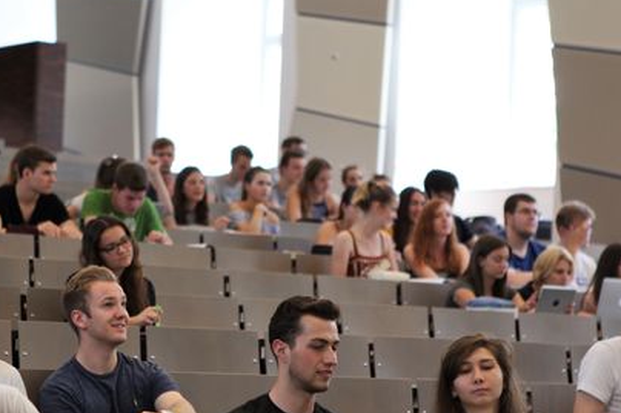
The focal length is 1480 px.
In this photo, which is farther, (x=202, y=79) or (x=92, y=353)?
(x=202, y=79)

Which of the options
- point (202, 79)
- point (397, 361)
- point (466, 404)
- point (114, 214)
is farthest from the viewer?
point (202, 79)

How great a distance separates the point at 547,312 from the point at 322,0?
20.0 ft

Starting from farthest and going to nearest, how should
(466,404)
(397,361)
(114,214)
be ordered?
(114,214)
(397,361)
(466,404)

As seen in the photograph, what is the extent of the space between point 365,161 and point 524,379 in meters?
6.28

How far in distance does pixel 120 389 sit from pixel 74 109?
36.1ft

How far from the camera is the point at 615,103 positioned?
964 cm

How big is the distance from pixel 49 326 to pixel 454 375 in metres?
1.35

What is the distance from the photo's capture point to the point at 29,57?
13269 mm

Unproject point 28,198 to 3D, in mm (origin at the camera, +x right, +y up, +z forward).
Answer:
(-1268, 36, 6586)

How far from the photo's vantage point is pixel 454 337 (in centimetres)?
597

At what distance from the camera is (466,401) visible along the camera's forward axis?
3.86 m

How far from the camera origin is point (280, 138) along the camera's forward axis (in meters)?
12.6

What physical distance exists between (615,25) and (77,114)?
6.58 meters

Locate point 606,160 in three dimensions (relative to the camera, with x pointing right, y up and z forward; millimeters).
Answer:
(1904, 295, 9678)

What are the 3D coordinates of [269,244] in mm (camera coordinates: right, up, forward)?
(-216, -204, 7847)

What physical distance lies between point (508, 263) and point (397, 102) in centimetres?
467

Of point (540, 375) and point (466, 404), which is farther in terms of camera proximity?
point (540, 375)

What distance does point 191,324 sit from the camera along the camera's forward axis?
5.37 m

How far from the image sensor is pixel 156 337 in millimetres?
4779

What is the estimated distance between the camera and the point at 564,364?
5.61 m

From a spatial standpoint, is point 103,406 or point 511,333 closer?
point 103,406

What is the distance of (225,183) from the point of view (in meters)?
10.0
